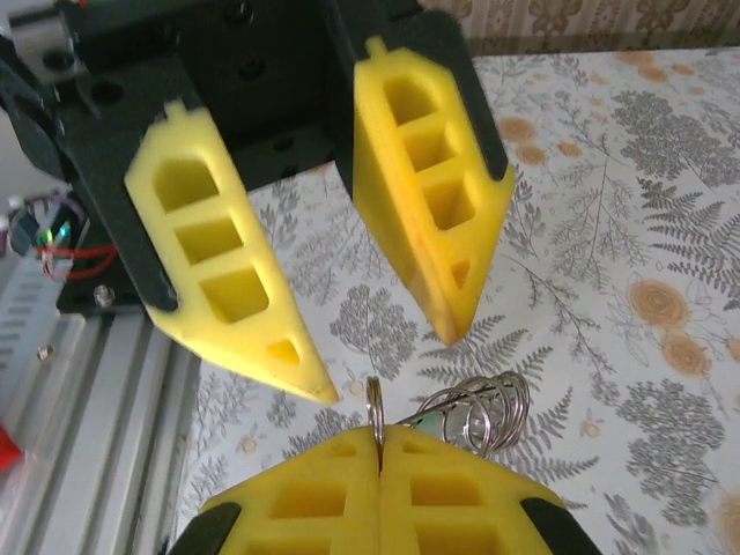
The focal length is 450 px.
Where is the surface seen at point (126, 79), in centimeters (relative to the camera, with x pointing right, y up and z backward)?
(-5.1, 4.1, -9.2)

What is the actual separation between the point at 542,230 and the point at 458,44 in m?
0.289

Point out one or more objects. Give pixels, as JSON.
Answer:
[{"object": "small wire ring", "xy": [375, 402]}]

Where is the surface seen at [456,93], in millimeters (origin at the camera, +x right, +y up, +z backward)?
(18, 41, -100)

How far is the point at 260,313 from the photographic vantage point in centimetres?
8.8

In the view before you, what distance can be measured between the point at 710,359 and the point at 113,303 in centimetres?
40.7

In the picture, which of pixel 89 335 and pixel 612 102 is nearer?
pixel 89 335

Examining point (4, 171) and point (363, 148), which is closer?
point (363, 148)

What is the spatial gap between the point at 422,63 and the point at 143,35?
58mm

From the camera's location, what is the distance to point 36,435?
0.268m

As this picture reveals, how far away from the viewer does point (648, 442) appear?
26.3 centimetres

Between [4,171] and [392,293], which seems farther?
[4,171]

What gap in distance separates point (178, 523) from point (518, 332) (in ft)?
0.769

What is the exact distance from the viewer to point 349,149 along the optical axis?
0.124 m

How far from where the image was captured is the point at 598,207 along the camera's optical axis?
1.246 feet

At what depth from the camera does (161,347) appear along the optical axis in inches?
12.03

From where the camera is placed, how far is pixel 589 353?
299 mm

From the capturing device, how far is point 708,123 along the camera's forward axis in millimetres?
450
